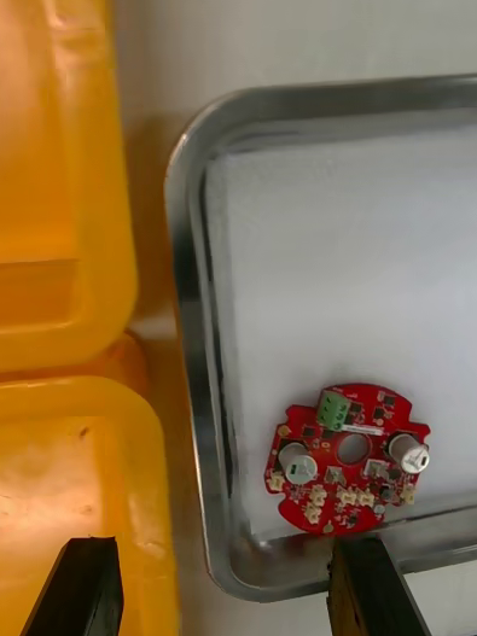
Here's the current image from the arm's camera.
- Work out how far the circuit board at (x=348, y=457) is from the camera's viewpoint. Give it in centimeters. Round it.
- The circuit board at (x=348, y=457) sits about 26 cm away.
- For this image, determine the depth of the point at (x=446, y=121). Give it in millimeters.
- 208 mm from the camera.
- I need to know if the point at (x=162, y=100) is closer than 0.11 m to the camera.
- Nope.
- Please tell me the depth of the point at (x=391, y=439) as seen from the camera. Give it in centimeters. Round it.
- Roughly 26 cm.
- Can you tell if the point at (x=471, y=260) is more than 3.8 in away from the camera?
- Yep.
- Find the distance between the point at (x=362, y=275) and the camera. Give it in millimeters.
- The camera is 230 mm from the point at (x=362, y=275).
